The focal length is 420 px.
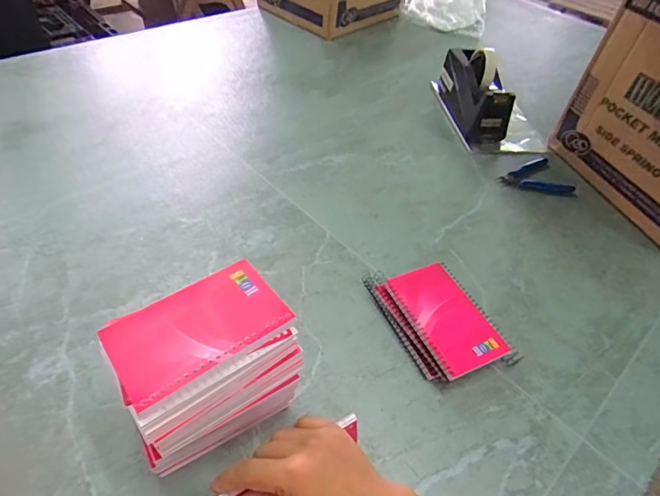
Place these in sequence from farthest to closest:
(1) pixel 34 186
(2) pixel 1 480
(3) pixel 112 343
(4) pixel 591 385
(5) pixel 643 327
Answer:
(1) pixel 34 186 > (5) pixel 643 327 > (4) pixel 591 385 > (2) pixel 1 480 > (3) pixel 112 343

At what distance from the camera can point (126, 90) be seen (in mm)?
851

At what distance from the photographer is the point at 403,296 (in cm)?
49.6

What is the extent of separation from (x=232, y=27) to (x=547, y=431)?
1.139 meters

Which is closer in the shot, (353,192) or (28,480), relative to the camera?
(28,480)

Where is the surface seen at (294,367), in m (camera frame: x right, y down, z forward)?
(-0.032, 0.106, 0.376)

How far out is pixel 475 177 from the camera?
72.7cm

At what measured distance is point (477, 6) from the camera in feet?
4.084

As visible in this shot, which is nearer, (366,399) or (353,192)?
(366,399)

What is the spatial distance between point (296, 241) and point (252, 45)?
0.684m

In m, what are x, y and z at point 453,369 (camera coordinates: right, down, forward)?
(0.129, 0.127, 0.445)

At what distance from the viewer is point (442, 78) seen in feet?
2.889

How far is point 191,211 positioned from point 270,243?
134 millimetres

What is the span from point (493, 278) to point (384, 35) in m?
0.854

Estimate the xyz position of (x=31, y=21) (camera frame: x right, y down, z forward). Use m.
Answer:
(-1.050, -0.795, 1.493)

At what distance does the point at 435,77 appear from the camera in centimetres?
94.6

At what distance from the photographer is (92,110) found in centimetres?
78.7

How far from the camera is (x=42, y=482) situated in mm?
368

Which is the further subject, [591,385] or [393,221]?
[393,221]

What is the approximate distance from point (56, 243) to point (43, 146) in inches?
9.87

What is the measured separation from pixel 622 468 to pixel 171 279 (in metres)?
0.527

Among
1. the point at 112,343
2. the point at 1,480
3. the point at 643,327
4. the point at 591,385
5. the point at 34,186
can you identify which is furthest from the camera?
the point at 34,186

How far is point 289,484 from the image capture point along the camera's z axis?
278 mm
